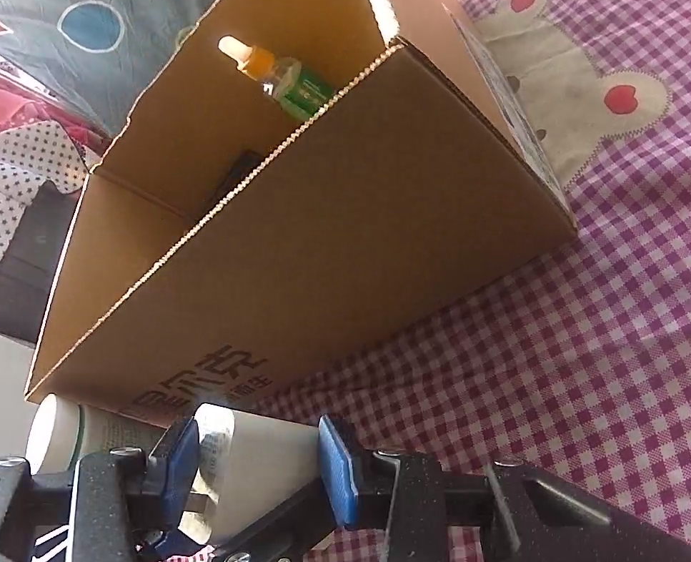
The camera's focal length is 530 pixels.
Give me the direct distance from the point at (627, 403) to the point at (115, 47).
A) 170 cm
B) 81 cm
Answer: A
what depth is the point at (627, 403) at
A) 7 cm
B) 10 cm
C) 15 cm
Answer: C
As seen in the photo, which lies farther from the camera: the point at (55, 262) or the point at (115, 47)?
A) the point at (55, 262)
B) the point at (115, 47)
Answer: B
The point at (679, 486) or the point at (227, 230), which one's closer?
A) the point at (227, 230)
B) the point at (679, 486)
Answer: B
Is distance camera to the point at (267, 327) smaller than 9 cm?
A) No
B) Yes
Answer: A
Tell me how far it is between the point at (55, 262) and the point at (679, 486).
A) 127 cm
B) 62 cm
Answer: A
